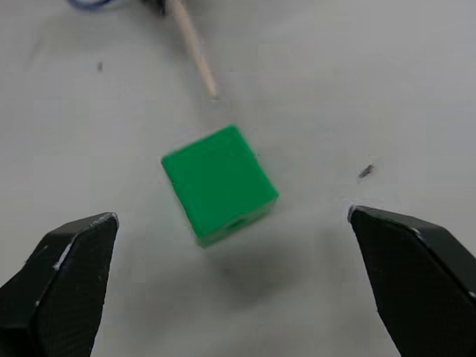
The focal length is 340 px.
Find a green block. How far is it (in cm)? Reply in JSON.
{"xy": [223, 189], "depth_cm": 11.0}
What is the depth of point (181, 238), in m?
0.126
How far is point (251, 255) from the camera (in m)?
0.123
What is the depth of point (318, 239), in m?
0.121
